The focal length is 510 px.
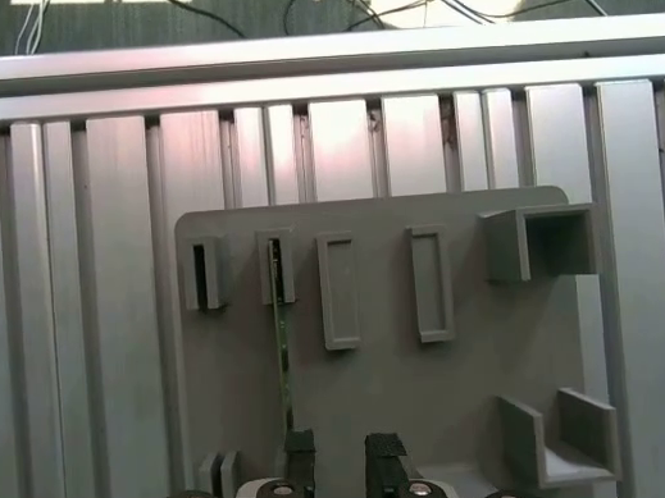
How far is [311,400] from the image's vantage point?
0.845ft

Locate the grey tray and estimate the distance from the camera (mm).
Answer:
[451, 392], 262 mm

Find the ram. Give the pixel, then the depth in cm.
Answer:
(282, 342), 25.2 cm

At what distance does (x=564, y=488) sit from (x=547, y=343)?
7.6 centimetres

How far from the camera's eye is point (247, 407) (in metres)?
0.26

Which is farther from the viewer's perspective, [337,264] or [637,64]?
[637,64]

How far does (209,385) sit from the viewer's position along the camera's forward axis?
25.5 cm

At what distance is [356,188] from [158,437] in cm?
16.7

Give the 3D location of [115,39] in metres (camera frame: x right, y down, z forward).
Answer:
(-0.478, -0.464, 1.099)

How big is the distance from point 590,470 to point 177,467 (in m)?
0.20

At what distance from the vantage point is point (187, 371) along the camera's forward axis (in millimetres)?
255

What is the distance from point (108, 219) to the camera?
0.865 ft

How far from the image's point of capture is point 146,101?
0.878 ft

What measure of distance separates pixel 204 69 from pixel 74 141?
80 mm

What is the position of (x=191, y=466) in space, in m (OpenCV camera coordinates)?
(-0.072, 0.112, 0.254)

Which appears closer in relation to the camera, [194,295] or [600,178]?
[194,295]

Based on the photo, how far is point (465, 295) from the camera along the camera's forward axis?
0.27m

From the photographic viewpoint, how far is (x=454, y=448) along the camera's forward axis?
0.858 feet
